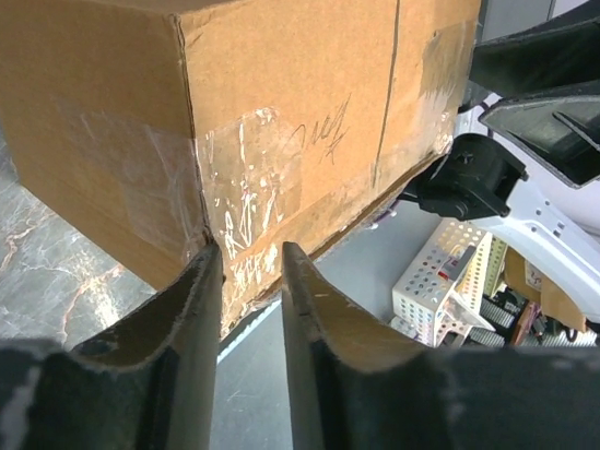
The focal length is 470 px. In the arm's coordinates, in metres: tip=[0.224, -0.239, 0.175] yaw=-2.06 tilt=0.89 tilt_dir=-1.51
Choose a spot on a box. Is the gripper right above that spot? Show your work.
Box: at (226, 78)
Spot straight below the gripper: (231, 238)
Gap right in the image ≈ 0.000 m
Gap up in the image ≈ 0.052 m
Image right, in the arm's axes = (cos(yaw), sin(yaw)) = (cos(-2.06), sin(-2.06)) = (-0.470, -0.883)
Image up, in the arm's axes = (-sin(yaw), cos(yaw)) = (0.883, -0.470)
Move = gap right × image right + gap up × image up = 0.000 × (-0.470, -0.883) + 0.052 × (0.883, -0.470) = (0.046, -0.024) m
New position = tip + move = (0.224, -0.239) + (0.046, -0.024) = (0.270, -0.263) m
Length of the move = √(0.046² + (-0.024)²) = 0.052 m
Lined up (within 0.02 m)? 0.052 ≥ 0.02, so no
